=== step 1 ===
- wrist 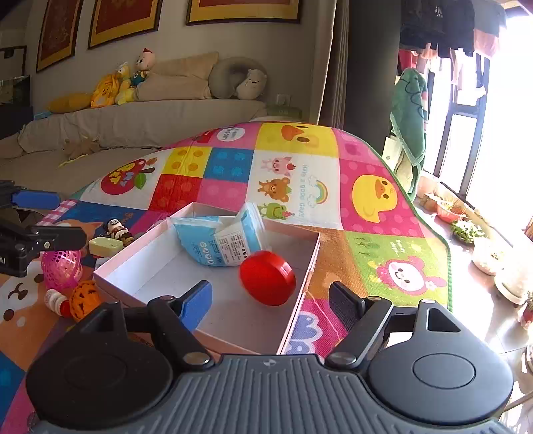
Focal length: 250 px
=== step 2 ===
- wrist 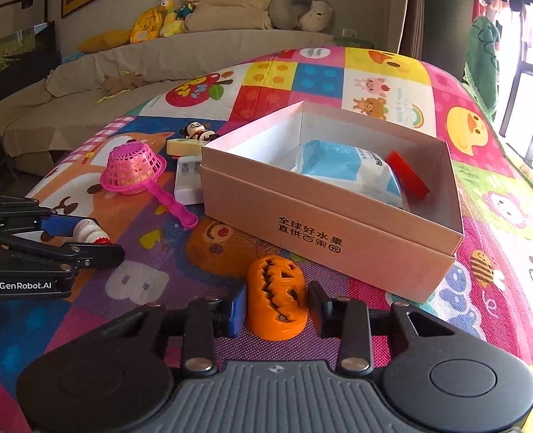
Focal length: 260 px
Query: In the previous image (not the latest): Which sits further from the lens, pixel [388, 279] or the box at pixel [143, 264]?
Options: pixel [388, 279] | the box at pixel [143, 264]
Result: pixel [388, 279]
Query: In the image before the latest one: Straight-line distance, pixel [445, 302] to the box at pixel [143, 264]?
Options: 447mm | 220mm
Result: 447mm
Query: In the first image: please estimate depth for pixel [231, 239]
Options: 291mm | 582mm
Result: 291mm
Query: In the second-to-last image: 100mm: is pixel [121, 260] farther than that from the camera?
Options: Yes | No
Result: Yes
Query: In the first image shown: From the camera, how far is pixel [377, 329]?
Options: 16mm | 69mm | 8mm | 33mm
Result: 69mm
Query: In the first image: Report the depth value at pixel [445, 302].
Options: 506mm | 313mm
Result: 313mm
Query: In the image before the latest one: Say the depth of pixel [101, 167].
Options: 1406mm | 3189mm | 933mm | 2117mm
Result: 933mm
